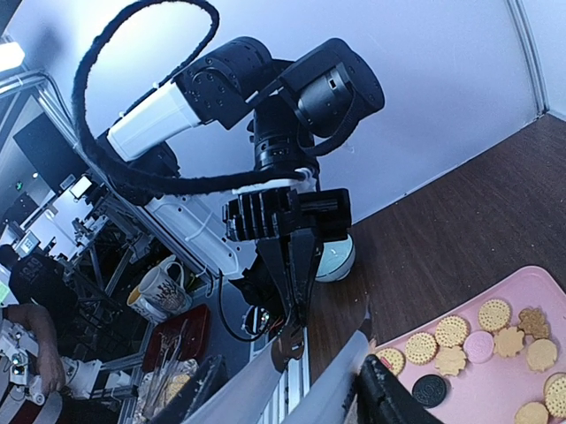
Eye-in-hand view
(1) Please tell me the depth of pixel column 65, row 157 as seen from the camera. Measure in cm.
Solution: 67.2 centimetres
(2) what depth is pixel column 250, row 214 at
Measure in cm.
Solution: 15.2 centimetres
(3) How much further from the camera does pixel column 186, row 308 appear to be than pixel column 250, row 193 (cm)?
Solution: 62.5 centimetres
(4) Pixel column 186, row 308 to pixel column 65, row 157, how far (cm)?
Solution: 55.1 centimetres
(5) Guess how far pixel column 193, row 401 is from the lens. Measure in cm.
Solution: 6.4 centimetres
